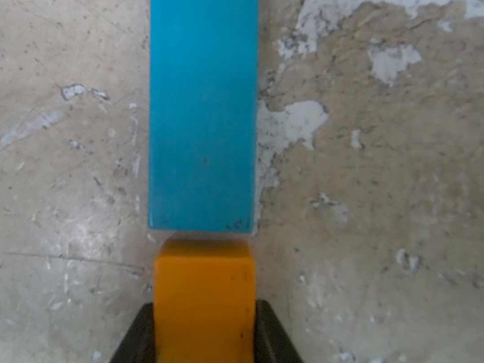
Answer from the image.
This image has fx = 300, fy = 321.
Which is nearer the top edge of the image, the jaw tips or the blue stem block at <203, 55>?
the blue stem block at <203, 55>
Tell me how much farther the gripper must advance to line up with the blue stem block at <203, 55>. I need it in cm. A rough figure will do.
2
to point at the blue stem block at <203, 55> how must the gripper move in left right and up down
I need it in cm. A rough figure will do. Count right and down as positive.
(+0, -7)
